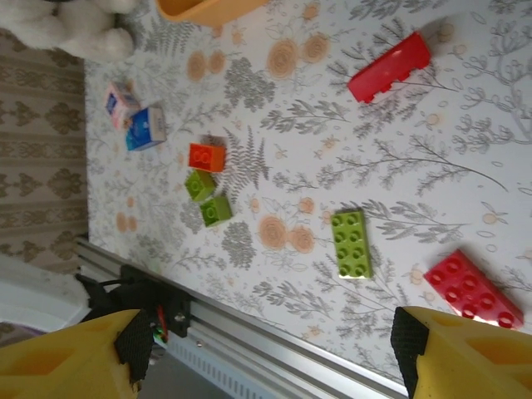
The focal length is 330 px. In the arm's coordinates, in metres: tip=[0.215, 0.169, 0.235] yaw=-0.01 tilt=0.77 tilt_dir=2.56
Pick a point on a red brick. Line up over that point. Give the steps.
Red brick: at (473, 291)
Going straight down, the gripper lands at: (441, 229)
Gap right in the picture: about 0.025 m
Gap up in the picture: about -0.042 m
Picture right, in the arm's axes = (cos(yaw), sin(yaw)) = (cos(-0.01), sin(-0.01)) = (1.000, -0.010)
Picture up, in the arm's axes = (-sin(yaw), cos(yaw)) = (0.010, 1.000)
Move = gap right * picture right + gap up * picture up = 0.025 * (1.000, -0.010) + (-0.042) * (0.010, 1.000) = (0.025, -0.042) m
Target = tip + move = (0.215, 0.169) + (0.025, -0.042) = (0.240, 0.127) m
Length of the move = sqrt(0.025^2 + (-0.042)^2) = 0.049 m
Lined up already (within 0.02 m)? 0.049 >= 0.02, so no
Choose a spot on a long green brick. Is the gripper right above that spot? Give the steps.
Long green brick: at (351, 243)
Going straight down, the gripper lands at: (441, 229)
Gap right in the picture: about -0.076 m
Gap up in the picture: about -0.018 m
Picture right, in the arm's axes = (cos(yaw), sin(yaw)) = (cos(-0.01), sin(-0.01)) = (1.000, -0.010)
Picture up, in the arm's axes = (-sin(yaw), cos(yaw)) = (0.010, 1.000)
Move = gap right * picture right + gap up * picture up = -0.076 * (1.000, -0.010) + (-0.018) * (0.010, 1.000) = (-0.076, -0.017) m
Target = tip + move = (0.215, 0.169) + (-0.076, -0.017) = (0.139, 0.152) m
Length of the move = sqrt((-0.076)^2 + (-0.017)^2) = 0.078 m
Lined up (within 0.02 m)? 0.078 >= 0.02, so no
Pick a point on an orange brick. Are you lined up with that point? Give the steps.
Orange brick: at (206, 157)
Going straight down, the gripper lands at: (441, 229)
Gap right in the picture: about -0.267 m
Gap up in the picture: about 0.074 m
Picture right, in the arm's axes = (cos(yaw), sin(yaw)) = (cos(-0.01), sin(-0.01)) = (1.000, -0.010)
Picture up, in the arm's axes = (-sin(yaw), cos(yaw)) = (0.010, 1.000)
Move = gap right * picture right + gap up * picture up = -0.267 * (1.000, -0.010) + 0.074 * (0.010, 1.000) = (-0.266, 0.077) m
Target = tip + move = (0.215, 0.169) + (-0.266, 0.077) = (-0.051, 0.246) m
Length of the move = sqrt((-0.266)^2 + 0.077^2) = 0.277 m
Lined up (within 0.02 m)? 0.277 >= 0.02, so no
